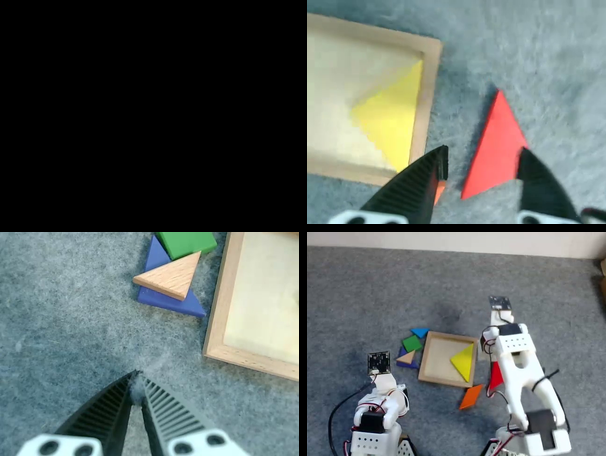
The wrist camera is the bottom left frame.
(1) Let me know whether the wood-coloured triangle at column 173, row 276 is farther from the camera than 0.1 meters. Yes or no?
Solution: Yes
